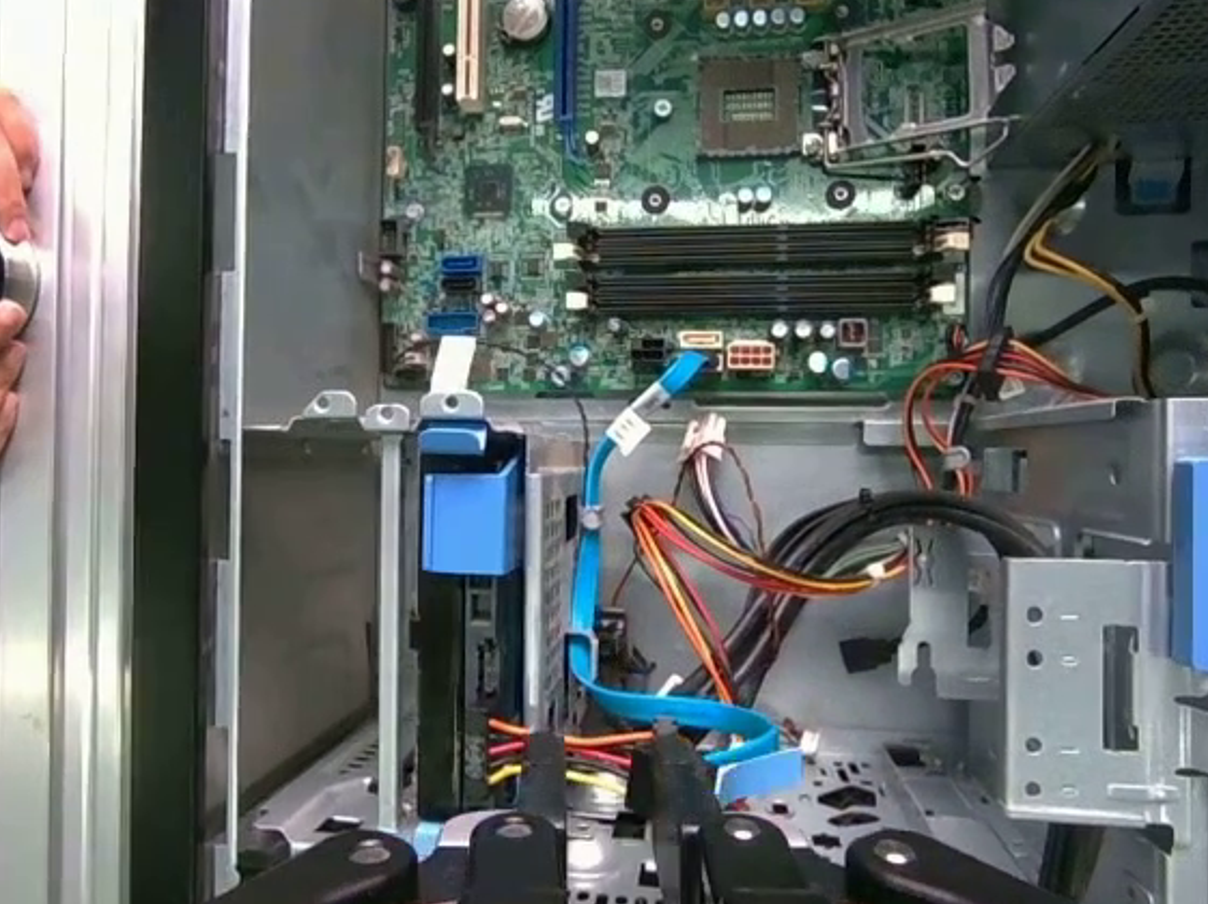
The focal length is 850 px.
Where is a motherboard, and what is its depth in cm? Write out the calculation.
Location: (681, 132)
Edges: (387, 152), (968, 156)
Size in pixels = √((968 − 387)² + (156 − 152)²) = 581 px
Actual size ≈ 24.1 cm
Depth = focal length × actual size ÷ size in pixels = 850 × 24.1 ÷ 581 = 35.3 cm
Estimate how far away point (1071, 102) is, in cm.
28.5
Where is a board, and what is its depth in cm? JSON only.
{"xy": [494, 190], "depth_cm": 37.1}
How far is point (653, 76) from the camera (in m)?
0.363
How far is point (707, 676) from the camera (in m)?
0.298
